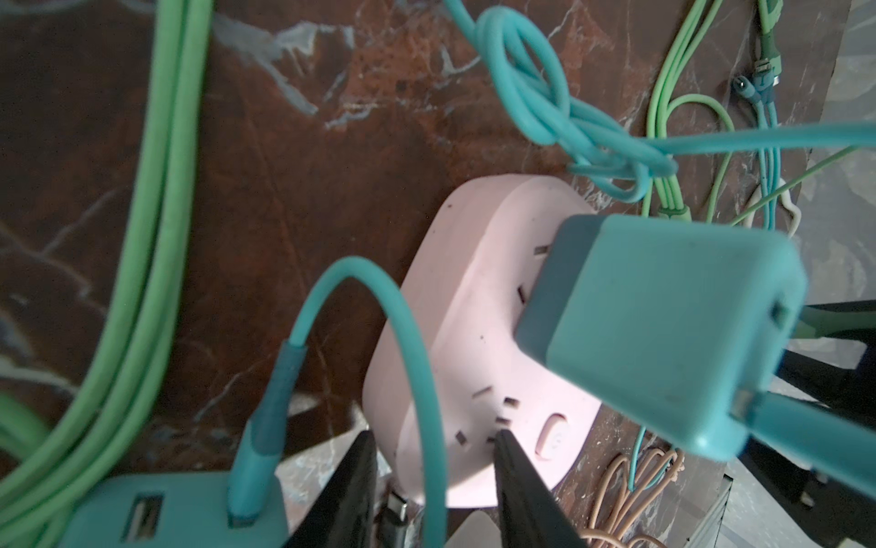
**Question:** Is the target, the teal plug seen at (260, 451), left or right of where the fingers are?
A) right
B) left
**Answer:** B

